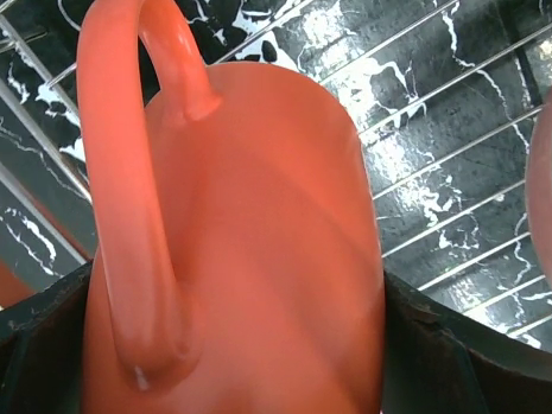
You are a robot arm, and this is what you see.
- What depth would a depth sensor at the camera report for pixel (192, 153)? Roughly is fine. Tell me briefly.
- The estimated depth of pixel (192, 153) from the camera is 11 centimeters.
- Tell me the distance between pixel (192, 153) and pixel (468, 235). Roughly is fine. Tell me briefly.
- The distance separating pixel (192, 153) and pixel (468, 235) is roughly 20 centimeters.
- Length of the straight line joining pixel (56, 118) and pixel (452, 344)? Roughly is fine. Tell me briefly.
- The straight-line distance between pixel (56, 118) and pixel (452, 344) is 20 centimeters.
